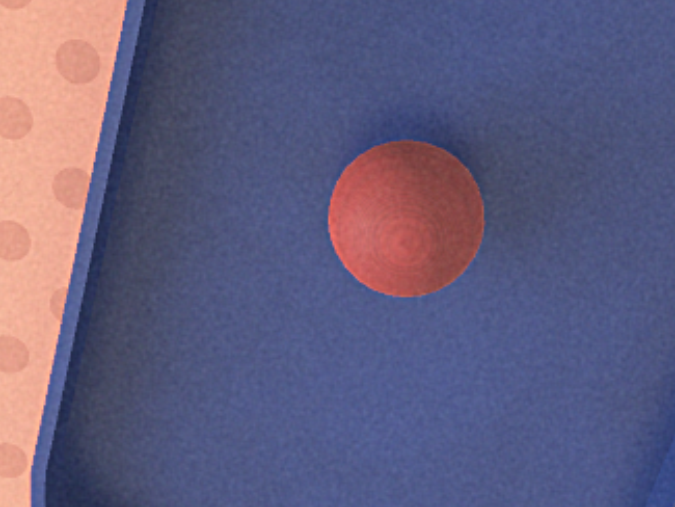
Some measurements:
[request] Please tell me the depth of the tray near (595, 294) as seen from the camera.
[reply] The tray near (595, 294) sits about 36 cm away.
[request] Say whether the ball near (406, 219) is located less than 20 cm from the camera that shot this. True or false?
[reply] False
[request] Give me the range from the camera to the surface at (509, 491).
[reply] Its depth is about 38 cm.
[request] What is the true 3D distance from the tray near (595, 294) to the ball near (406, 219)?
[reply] ~7 cm
